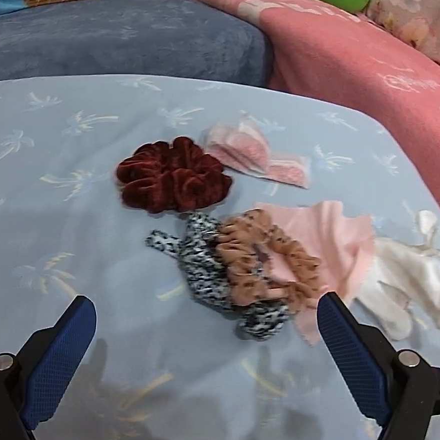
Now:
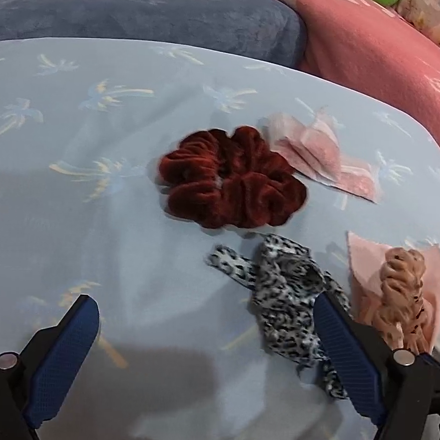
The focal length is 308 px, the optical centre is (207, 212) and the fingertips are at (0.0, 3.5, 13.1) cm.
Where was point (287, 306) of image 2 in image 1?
[205, 261]
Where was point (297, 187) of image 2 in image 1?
[219, 177]
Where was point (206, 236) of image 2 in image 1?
[151, 219]
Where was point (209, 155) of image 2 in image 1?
[151, 160]
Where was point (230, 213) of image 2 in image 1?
[164, 199]
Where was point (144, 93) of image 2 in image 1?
[111, 119]
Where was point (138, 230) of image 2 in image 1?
[101, 218]
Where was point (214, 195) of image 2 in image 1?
[151, 187]
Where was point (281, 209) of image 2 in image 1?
[204, 194]
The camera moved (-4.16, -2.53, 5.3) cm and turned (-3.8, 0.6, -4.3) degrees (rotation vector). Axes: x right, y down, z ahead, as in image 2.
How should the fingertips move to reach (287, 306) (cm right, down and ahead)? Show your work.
Match in image 1: (205, 261)
Lens distortion: small
Corrected for the turn = (205, 261) rotated by (3.8, -0.6, 4.3) degrees = (199, 240)
Parallax in x = 199 - 287 = -88 px
Pixels from centre = 199 - 207 = -8 px
Depth = (focal length * move right - pixels from centre * move ahead) / parallax = (308 * (-4.16) - (-8) * 5.3) / (-88) = (-1281.28 - (-42.4)) / (-88) = -1238.88 / (-88) = 14.1 cm
Right of the camera ~ 3.9 cm
Down from the camera ~ 4.6 cm
From the fingertips = (right, down, depth) - fingertips = (3.9, 4.6, 14.1) - (0.0, 3.5, 13.1) = (3.9, 1.1, 1.0) cm
Between the fingers? maybe
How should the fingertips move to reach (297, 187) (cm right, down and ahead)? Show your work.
Match in image 1: (219, 177)
Lens distortion: small
Corrected for the turn = (219, 177) rotated by (3.8, -0.6, 4.3) degrees = (219, 157)
Parallax in x = 219 - 297 = -78 px
Pixels from centre = 219 - 207 = 12 px
Depth = (focal length * move right - pixels from centre * move ahead) / parallax = (308 * (-4.16) - 12 * 5.3) / (-78) = (-1281.28 - 63.6) / (-78) = -1344.88 / (-78) = 17.2 cm
Right of the camera ~ 5.2 cm
Down from the camera ~ -1.4 cm
From the fingertips = (right, down, depth) - fingertips = (5.2, -1.4, 17.2) - (0.0, 3.5, 13.1) = (5.2, -4.9, 4.1) cm
Between the fingers? no
